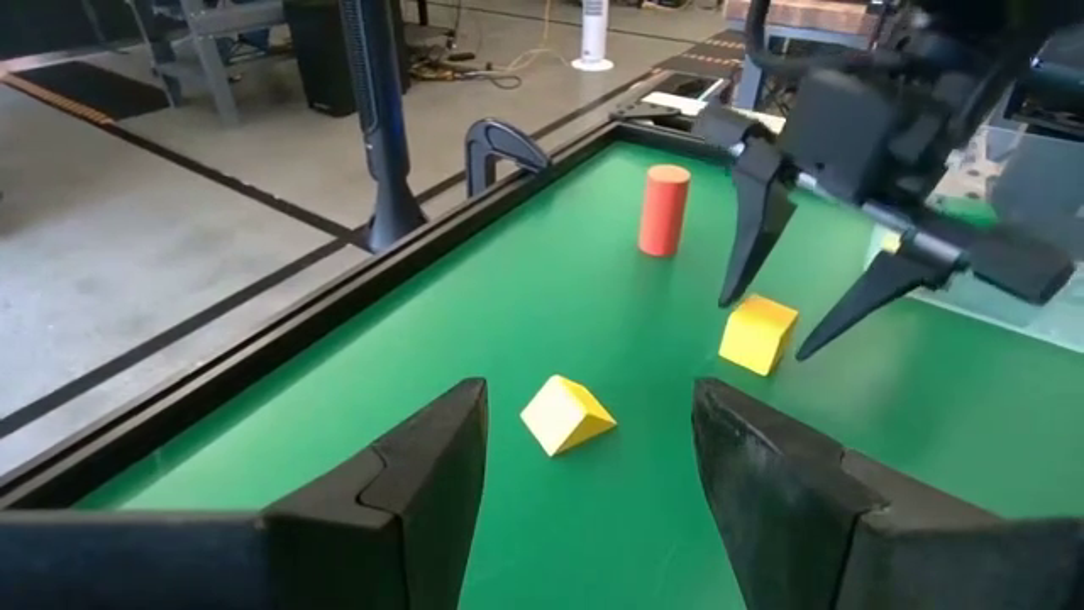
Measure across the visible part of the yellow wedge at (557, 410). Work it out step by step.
Actual size ≈ 3.5 cm
Edge pixels: (539, 389), (585, 441)
Size in pixels = √((585 - 539)² + (441 - 389)²) = 69 px
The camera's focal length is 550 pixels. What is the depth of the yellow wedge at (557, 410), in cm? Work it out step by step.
Distance from the camera = focal length × actual size / size in pixels = 550 × 3.5 / 69 = 27.9 cm
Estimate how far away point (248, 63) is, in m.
3.500
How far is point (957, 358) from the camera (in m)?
0.322
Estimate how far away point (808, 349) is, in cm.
28.5
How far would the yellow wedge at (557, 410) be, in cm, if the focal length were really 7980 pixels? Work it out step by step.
Distance from the camera = focal length × actual size / size in pixels = 7980 × 3.5 / 69 = 404.8 cm
